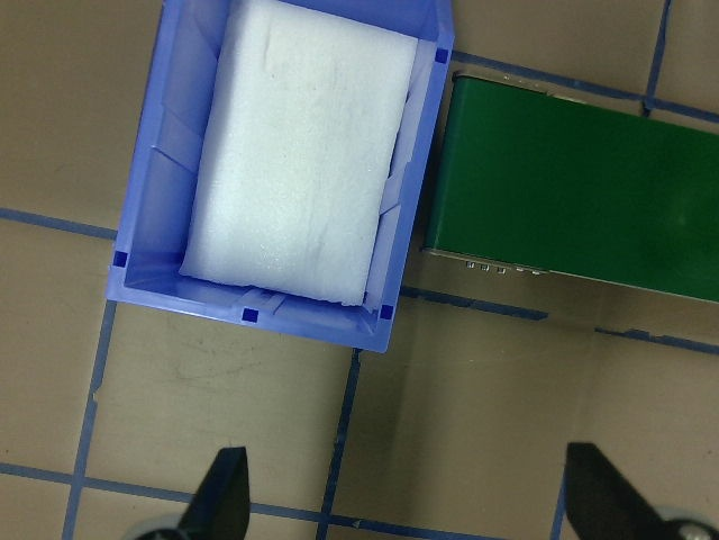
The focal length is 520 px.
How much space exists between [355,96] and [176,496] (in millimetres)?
417

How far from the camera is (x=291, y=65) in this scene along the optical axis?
18.48 inches

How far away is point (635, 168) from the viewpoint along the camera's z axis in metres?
0.458

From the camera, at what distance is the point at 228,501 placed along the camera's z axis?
0.126 m

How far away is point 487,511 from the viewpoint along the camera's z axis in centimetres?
53.4

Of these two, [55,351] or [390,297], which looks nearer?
[390,297]

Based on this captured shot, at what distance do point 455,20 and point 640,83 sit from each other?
0.202 meters

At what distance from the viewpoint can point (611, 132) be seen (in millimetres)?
455

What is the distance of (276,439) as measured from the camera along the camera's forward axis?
20.15 inches

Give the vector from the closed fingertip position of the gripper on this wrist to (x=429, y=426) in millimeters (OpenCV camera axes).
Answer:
(55, 98, 365)

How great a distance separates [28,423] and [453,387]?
41.0 cm

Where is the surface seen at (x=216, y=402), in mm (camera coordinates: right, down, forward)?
(-142, 126, 505)

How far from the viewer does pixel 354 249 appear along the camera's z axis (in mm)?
478

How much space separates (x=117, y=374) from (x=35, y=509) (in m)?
0.151

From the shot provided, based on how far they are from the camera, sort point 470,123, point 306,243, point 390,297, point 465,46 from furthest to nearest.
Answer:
point 465,46, point 306,243, point 470,123, point 390,297

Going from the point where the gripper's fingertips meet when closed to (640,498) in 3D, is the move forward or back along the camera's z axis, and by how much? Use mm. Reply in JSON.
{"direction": "back", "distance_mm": 44}

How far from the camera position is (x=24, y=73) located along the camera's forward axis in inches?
18.85

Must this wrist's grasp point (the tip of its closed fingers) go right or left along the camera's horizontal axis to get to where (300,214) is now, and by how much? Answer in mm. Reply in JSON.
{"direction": "left", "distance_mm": 69}

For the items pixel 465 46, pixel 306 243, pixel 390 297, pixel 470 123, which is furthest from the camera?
pixel 465 46

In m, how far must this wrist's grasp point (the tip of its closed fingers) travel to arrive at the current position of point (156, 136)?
0.296

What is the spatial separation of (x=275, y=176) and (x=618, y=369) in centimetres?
39.8

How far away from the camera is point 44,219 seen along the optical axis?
0.486 m

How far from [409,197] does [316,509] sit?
0.332 metres

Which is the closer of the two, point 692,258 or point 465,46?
point 692,258

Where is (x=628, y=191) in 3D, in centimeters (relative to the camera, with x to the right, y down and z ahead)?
(23.4, -7.1, 45.8)

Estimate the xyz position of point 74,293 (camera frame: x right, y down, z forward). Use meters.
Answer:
(-0.271, 0.020, 0.490)

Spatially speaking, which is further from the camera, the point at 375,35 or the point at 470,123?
the point at 375,35
